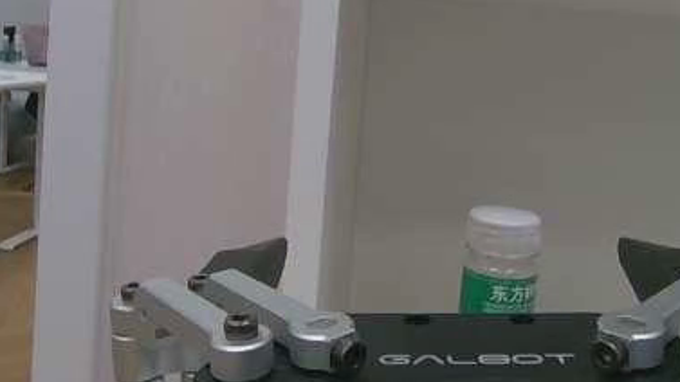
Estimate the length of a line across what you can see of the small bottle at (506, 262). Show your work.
True size ≈ 3.7 cm
Edge pixels: (465, 258), (537, 265)
Apparent size = √((537 - 465)² + (265 - 258)²) = 72 px
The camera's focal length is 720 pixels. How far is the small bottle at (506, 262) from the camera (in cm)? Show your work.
Depth = focal length × true size / apparent size = 720 × 3.7 / 72 = 37.0 cm
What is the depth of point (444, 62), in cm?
57.8
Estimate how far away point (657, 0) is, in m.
0.402
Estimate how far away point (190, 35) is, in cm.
58.9
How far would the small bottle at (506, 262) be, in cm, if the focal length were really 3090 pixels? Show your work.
Depth = focal length × true size / apparent size = 3090 × 3.7 / 72 = 158.8 cm
